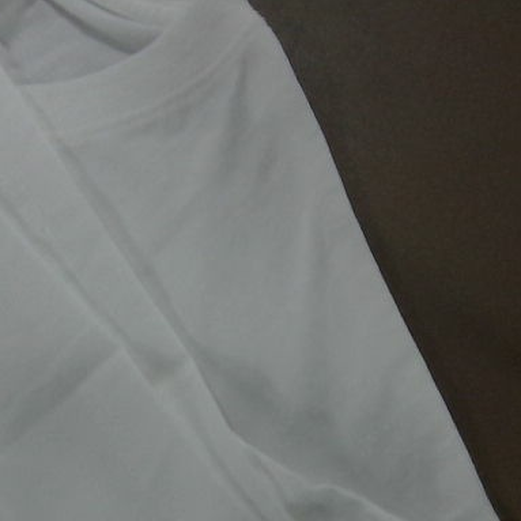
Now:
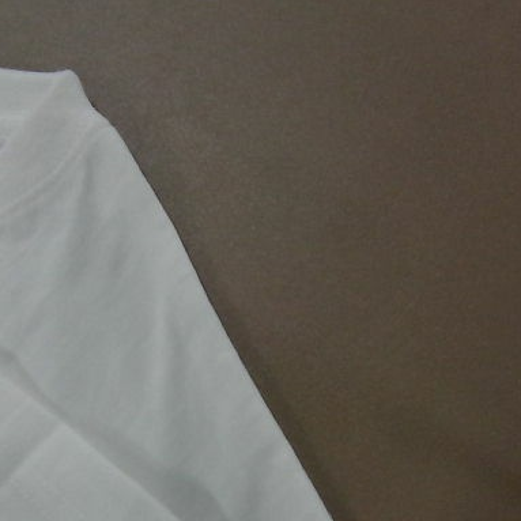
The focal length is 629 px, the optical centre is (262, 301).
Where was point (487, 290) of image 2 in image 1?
out of view
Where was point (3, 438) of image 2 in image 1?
[152, 321]
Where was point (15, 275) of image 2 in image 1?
[166, 169]
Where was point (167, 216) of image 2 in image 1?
[319, 126]
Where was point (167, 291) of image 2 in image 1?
[314, 200]
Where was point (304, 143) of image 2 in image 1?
[464, 62]
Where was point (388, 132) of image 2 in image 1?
out of view
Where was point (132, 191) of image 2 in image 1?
[285, 96]
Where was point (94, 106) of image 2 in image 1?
[251, 3]
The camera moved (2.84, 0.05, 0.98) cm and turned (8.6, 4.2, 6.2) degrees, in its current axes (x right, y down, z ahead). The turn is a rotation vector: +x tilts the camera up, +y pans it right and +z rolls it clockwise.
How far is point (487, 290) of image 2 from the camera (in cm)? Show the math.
Same point in image 1: out of view, so can't triangulate
Estimated depth ≈ 17.5 cm
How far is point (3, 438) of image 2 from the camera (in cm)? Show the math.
Same point in image 1: (152, 321)
Lens distortion: small
Corrected for the turn = (152, 321) rotated by (-8.6, -4.2, -6.2) degrees = (110, 432)
Disparity in x = 110 - 3 = 107 px
Pixels from centre = 110 - 262 = -152 px
Depth = (focal length * move right - pixels from centre * move ahead) / disparity = (629 * 2.84 - (-152) * 0.98) / 107 = (1786.36 - (-148.96)) / 107 = 1935.32 / 107 = 18.1 cm
